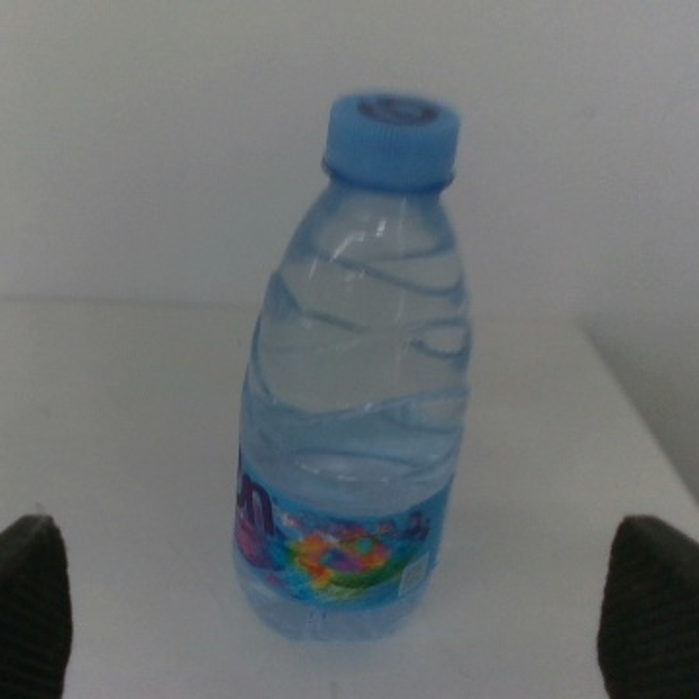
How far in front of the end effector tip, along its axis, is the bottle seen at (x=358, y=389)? Looks like 111 mm.
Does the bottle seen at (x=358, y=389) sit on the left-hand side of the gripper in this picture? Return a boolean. False
